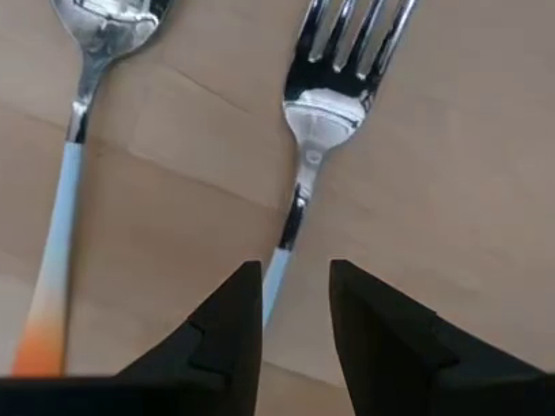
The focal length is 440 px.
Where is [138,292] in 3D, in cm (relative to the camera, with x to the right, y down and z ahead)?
(-4.5, 2.7, 14.1)

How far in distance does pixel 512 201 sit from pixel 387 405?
0.321 ft

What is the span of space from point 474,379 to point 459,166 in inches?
3.84

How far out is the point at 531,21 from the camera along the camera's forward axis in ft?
0.439

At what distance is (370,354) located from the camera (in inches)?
3.24

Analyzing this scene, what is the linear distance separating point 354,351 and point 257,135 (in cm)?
7.1

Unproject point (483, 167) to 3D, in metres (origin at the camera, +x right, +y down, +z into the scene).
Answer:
(0.065, -0.013, 0.143)

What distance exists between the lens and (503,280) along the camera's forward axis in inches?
5.98

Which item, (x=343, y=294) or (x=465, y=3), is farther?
(x=465, y=3)

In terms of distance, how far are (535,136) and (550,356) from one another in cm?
7.8

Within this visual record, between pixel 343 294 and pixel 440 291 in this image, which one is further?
pixel 440 291

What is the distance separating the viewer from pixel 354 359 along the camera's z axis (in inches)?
3.58

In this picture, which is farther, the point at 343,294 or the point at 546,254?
the point at 546,254

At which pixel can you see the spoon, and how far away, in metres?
(93, 57), 0.122 metres

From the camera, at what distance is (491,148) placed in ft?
0.465

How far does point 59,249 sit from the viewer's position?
0.439 feet

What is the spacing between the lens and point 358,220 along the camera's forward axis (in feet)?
0.469

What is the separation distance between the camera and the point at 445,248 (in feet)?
0.484

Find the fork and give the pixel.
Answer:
[338,57]
